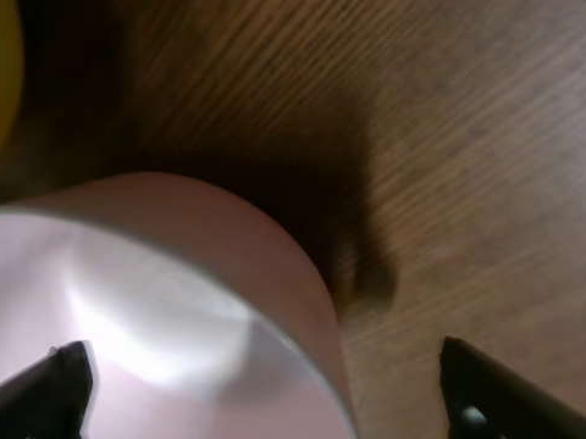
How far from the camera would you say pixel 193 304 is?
0.415 feet

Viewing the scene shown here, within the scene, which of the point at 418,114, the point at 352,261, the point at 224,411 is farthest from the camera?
the point at 224,411

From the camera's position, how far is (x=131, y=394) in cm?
14.3

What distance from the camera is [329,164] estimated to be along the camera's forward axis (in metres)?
0.101

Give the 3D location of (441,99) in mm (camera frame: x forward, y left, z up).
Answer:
(89, -32, 26)

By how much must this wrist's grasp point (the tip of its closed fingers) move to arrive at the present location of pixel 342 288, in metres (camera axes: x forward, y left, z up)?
(0.024, -0.023, 0.014)

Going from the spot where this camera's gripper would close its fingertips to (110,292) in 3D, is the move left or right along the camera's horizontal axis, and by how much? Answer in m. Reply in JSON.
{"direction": "left", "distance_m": 0.053}

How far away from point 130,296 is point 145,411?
0.156 feet

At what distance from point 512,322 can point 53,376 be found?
0.114 meters

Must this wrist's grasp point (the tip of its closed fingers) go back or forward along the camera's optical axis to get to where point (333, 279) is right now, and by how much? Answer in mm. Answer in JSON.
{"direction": "forward", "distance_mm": 23}

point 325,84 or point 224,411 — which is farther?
point 224,411

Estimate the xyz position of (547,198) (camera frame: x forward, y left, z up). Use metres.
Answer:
(0.095, -0.058, 0.005)

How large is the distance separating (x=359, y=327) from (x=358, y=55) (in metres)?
0.079

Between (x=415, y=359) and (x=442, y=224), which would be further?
(x=415, y=359)

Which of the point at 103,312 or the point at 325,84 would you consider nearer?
the point at 325,84

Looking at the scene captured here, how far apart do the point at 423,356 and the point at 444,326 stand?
0.014m

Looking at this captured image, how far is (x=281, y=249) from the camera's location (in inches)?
3.77

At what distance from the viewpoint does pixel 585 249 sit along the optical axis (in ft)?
0.326

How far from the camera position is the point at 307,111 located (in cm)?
9.5

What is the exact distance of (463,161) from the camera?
0.095 meters

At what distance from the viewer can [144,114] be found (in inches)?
4.07

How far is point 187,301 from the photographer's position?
0.126 metres

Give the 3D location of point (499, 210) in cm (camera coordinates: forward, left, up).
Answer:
(9.9, -4.9, 0.2)

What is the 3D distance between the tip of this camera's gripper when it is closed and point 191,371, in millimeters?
59

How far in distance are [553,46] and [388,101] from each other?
0.103 ft

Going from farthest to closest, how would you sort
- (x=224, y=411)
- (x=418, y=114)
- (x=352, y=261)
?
(x=224, y=411) → (x=352, y=261) → (x=418, y=114)
